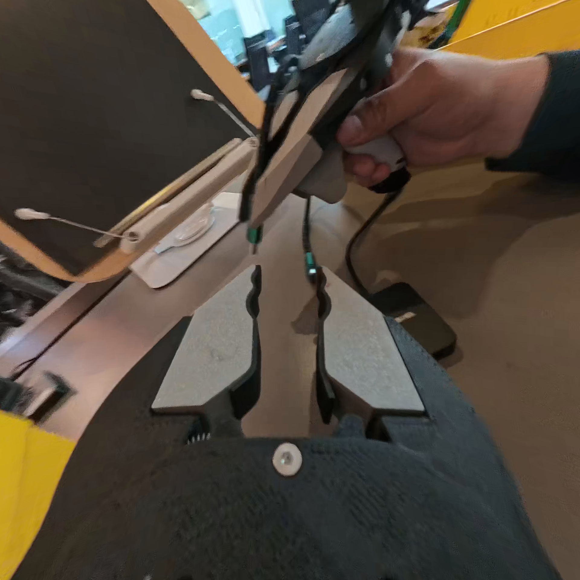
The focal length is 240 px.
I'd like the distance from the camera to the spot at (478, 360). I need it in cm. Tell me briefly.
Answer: It's 14.7 cm away.
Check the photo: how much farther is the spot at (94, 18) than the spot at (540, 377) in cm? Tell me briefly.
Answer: My estimate is 14.0 cm.
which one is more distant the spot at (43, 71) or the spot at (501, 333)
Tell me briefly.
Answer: Looks like the spot at (43, 71).
